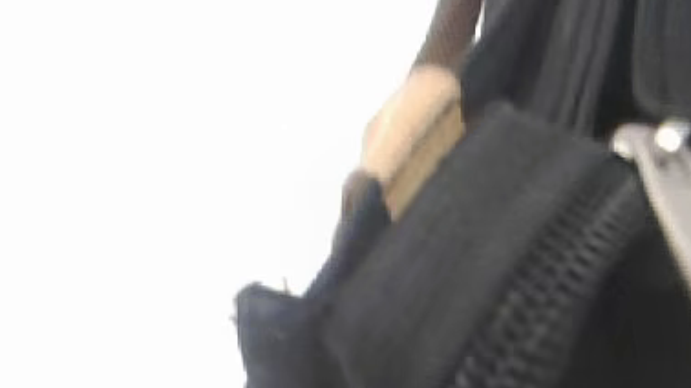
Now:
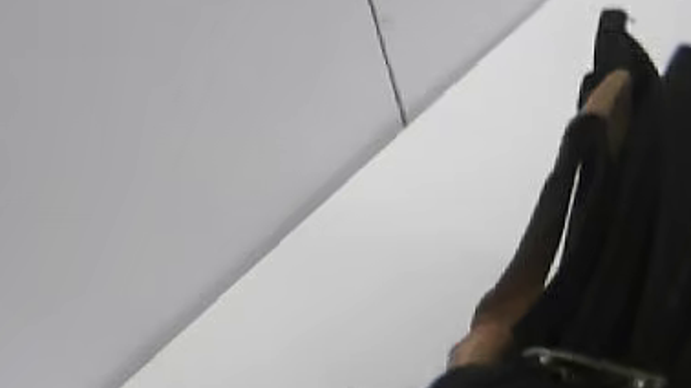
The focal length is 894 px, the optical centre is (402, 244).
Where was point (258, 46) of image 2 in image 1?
out of view
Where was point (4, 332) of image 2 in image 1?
out of view
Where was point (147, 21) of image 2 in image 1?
out of view
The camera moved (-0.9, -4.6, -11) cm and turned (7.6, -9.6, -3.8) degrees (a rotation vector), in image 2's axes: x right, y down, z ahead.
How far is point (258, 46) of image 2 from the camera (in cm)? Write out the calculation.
In image 1: out of view, so can't triangulate
Depth ≈ 48.8 cm
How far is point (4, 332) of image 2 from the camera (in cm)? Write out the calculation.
In image 1: out of view, so can't triangulate
Depth ≈ 43.0 cm
